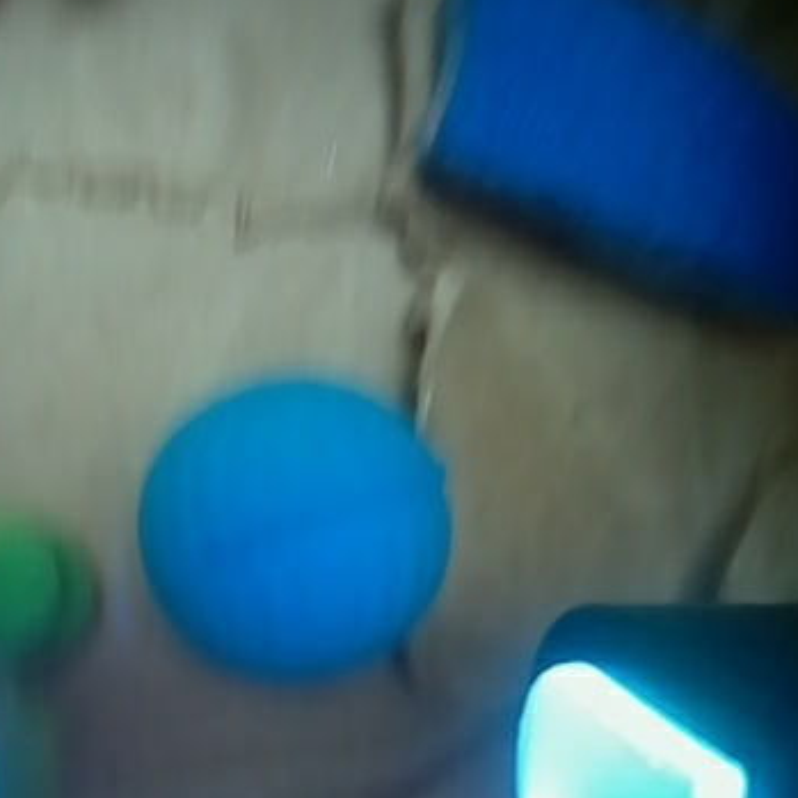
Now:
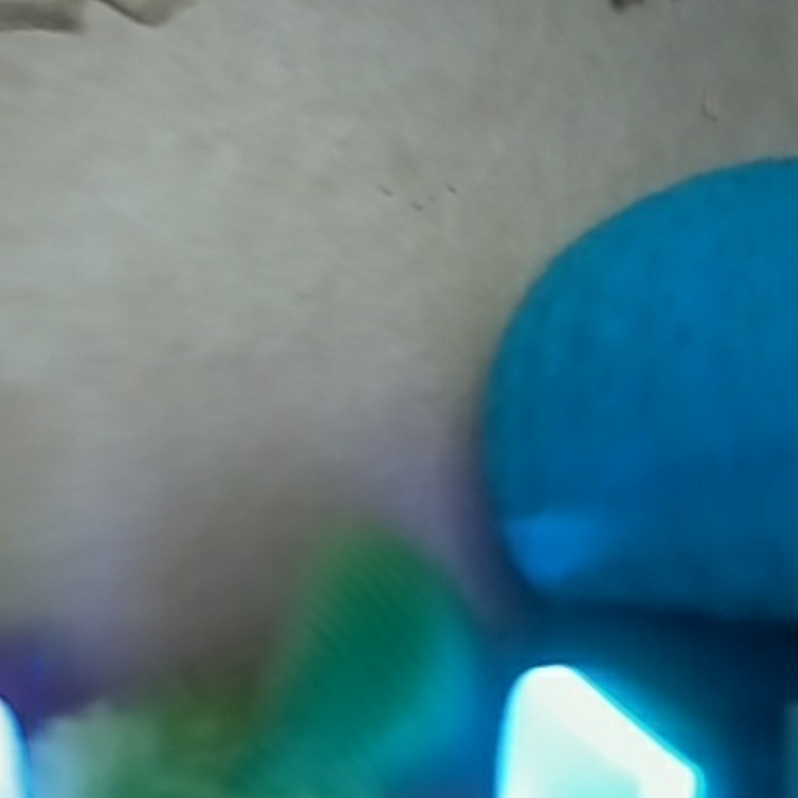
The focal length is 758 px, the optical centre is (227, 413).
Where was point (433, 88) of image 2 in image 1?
[122, 287]
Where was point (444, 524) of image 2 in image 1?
[111, 553]
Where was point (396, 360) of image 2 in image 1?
[87, 451]
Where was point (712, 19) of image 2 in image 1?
[294, 260]
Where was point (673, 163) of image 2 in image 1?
[262, 345]
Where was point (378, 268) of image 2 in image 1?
[80, 394]
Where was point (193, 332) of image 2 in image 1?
out of view
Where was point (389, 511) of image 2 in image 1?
[77, 543]
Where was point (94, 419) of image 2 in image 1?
out of view
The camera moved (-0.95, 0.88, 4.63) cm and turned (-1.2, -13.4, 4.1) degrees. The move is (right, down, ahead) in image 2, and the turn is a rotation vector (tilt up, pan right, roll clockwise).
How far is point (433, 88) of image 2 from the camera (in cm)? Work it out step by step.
Match in image 1: (122, 287)
Lens distortion: small
Corrected for the turn = (122, 287) rotated by (1.2, 13.4, -4.1) degrees = (291, 273)
Disparity in y = 273 - 88 = 185 px
Pixels from centre = 273 - 413 = -140 px
Depth = (focal length · move down - pixels from centre · move ahead) / disparity = (758 · 0.88 - (-140) · 4.63) / 185 = (667.04 - (-648.2)) / 185 = 1315.24 / 185 = 7.1 cm
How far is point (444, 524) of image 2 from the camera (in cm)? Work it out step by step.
Match in image 1: (111, 553)
Lens distortion: small
Corrected for the turn = (111, 553) rotated by (1.2, 13.4, -4.1) degrees = (299, 537)
Disparity in x = 299 - 444 = -145 px
Pixels from centre = 299 - 227 = 72 px
Depth = (focal length · move right - pixels from centre · move ahead) / disparity = (758 · (-0.95) - 72 · 4.63) / (-145) = (-720.1 - 333.36) / (-145) = -1053.46 / (-145) = 7.3 cm
